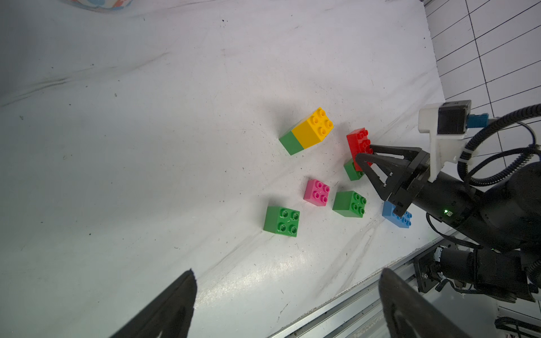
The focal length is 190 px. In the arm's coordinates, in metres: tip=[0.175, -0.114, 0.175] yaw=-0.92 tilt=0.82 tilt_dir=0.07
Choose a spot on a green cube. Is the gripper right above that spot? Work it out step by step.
Green cube: pixel (353, 171)
Spot straight below the gripper: (213, 237)
Gap right in the picture ≈ 0.238 m
Gap up in the picture ≈ 0.095 m
Picture right, in the arm's axes = (cos(yaw), sin(yaw)) = (cos(-0.92), sin(-0.92)) = (0.606, -0.796)
Picture up, in the arm's axes = (-sin(yaw), cos(yaw)) = (0.796, 0.606)
Move = gap right · picture right + gap up · picture up = 0.238 · (0.606, -0.796) + 0.095 · (0.796, 0.606) = (0.220, -0.132) m
Goal = tip + move = (0.175, -0.114) + (0.220, -0.132) = (0.395, -0.246) m
Distance to move = √(0.220² + (-0.132)²) = 0.257 m
Lined up (within 0.02 m)? 0.257 ≥ 0.02, so no
